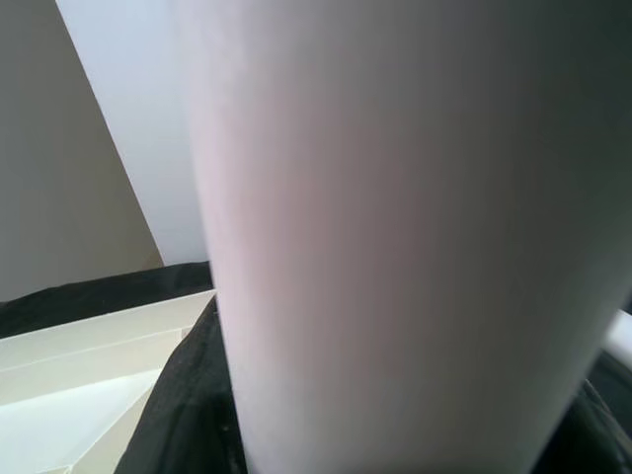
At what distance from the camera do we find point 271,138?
4.6cm

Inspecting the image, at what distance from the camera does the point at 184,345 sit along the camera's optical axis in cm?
7.2

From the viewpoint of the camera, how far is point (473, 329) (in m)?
0.05

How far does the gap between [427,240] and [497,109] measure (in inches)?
0.61

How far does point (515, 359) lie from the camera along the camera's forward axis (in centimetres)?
5.4

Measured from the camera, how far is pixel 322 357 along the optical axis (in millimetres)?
54

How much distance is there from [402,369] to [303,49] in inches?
1.63

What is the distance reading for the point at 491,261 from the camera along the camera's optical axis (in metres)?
0.05

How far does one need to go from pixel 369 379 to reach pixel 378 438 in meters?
0.01

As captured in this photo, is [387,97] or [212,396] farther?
[212,396]

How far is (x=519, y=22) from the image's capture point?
0.04m

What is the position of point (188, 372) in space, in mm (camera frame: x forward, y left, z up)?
(65, 21, -23)

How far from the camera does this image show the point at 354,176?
45 mm

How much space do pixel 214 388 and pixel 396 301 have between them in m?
0.03

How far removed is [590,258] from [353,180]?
31mm

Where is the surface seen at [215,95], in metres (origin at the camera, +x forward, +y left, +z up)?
(0.049, 0.012, 0.017)

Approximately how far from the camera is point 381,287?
0.05 metres

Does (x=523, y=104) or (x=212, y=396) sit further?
(x=212, y=396)

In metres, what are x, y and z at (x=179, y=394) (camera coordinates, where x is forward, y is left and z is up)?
(0.062, 0.021, -0.025)

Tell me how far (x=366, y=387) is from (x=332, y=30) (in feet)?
0.15
